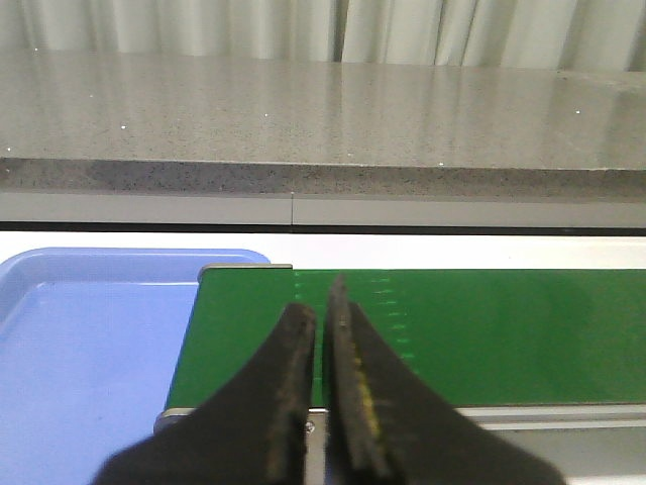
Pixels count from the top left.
The spot at pixel (570, 351) has a depth from the camera of 350 mm.
The spot at pixel (434, 72) appears at a camera distance of 1059 mm.
The distance between the lens and the spot at pixel (116, 336) is 439 mm.
